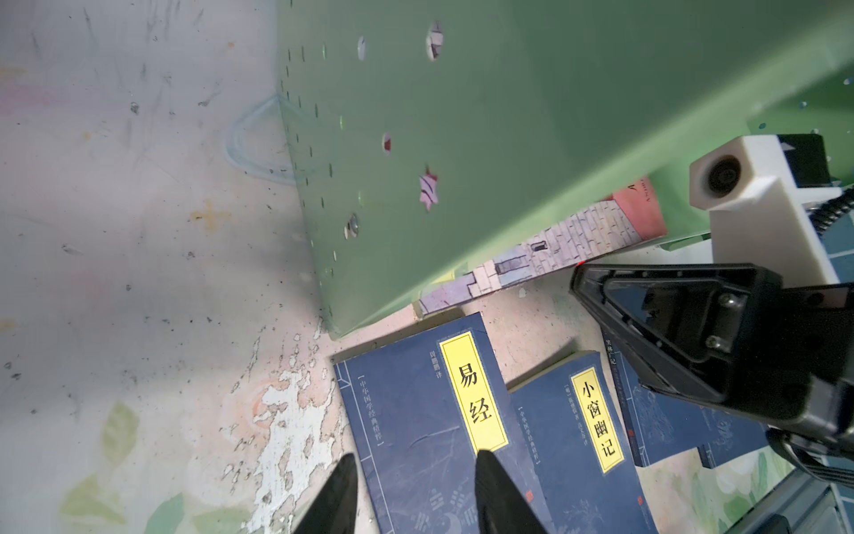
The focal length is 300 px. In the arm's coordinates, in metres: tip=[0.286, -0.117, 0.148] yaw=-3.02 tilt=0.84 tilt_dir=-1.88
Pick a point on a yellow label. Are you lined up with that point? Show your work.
Yellow label: pixel (473, 392)
Going straight down, the gripper lands at: (329, 421)
Gap right in the image ~ 0.111 m
Gap up in the image ~ 0.018 m
Image right, in the arm's axes = (cos(yaw), sin(yaw)) = (cos(-3.02), sin(-3.02)) = (-0.993, -0.121)
Image up, in the arm's axes = (-sin(yaw), cos(yaw)) = (0.121, -0.993)
Move = gap right * image right + gap up * image up = 0.111 * (-0.993, -0.121) + 0.018 * (0.121, -0.993) = (-0.108, -0.031) m
Goal = tip + move = (0.286, -0.117) + (-0.108, -0.031) = (0.178, -0.148) m
Distance to move = sqrt((-0.108)**2 + (-0.031)**2) = 0.112 m
Lined up (within 0.02 m)? 0.112 >= 0.02, so no
